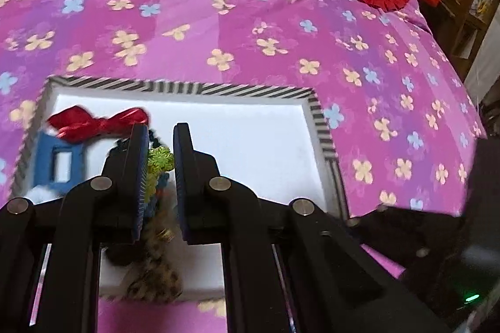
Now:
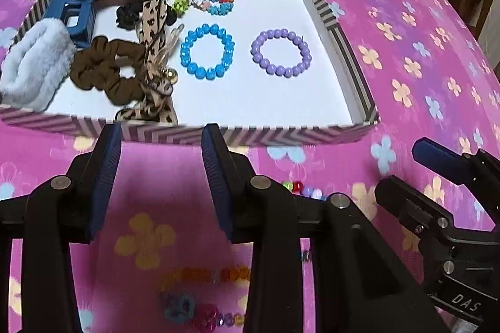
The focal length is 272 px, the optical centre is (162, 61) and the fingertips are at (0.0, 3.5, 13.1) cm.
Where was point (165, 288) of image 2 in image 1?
out of view
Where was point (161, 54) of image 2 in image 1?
[158, 216]
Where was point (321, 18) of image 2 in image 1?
[321, 145]
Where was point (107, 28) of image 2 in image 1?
[100, 170]
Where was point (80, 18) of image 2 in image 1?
[73, 172]
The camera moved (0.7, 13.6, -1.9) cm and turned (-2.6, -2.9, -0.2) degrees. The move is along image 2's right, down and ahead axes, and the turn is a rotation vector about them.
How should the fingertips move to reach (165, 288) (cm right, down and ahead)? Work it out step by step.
In image 1: out of view, so can't triangulate
Depth by eye ≈ 13.2 cm
Right of the camera ≈ 0.2 cm
Down from the camera ≈ 14.8 cm
From the fingertips = (right, down, depth) - fingertips = (0.2, 14.8, 13.2) - (0.0, 3.5, 13.1) = (0.2, 11.3, 0.1) cm
Between the fingers? no
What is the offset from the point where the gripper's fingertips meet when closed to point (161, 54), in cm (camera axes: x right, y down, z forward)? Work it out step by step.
In image 1: (158, 216)
Lens distortion: too large to triangulate
Depth by eye ≈ 24.2 cm
Right of the camera = (x - centre x) × depth / focal length = (161 - 162) × 24.2 / 272 = -0.1 cm
Down from the camera = (y - centre y) × depth / focal length = (54 - 61) × 24.2 / 272 = -0.6 cm
From the fingertips = (right, down, depth) - fingertips = (-0.1, -0.6, 24.2) - (0.0, 3.5, 13.1) = (-0.1, -4.1, 11.1) cm
Between the fingers? no
